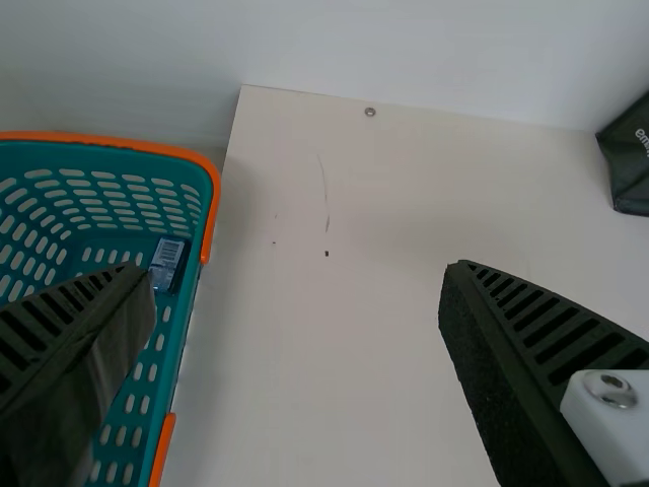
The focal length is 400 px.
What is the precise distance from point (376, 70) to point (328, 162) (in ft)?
0.427

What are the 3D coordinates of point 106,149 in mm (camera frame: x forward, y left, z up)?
(412, 228, 92)

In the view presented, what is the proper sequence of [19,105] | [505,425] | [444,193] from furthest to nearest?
[19,105] → [444,193] → [505,425]

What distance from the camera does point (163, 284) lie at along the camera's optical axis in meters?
0.517

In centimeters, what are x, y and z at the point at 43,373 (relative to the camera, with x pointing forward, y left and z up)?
(7.1, 5.1, -2.5)

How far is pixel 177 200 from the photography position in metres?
0.477

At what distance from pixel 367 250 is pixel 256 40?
0.276 m

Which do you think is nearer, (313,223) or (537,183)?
(313,223)

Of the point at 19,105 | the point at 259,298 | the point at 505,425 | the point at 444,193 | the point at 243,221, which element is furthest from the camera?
the point at 19,105

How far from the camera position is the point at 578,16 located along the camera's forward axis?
0.406 meters

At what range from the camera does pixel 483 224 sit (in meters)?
0.461

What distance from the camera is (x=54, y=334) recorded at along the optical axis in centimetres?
8.2

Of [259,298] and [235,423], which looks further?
[259,298]

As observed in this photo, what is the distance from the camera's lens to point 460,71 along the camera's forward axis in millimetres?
475

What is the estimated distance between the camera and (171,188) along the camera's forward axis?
458 millimetres

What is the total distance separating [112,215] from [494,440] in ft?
1.775

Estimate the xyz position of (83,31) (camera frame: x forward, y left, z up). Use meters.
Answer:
(0.464, 0.285, 0.243)

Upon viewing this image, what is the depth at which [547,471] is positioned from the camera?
6.2cm

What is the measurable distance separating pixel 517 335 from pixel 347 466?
0.317 m

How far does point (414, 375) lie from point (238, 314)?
181 mm

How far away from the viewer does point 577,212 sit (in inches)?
19.01

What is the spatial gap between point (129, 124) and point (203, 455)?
0.485 m
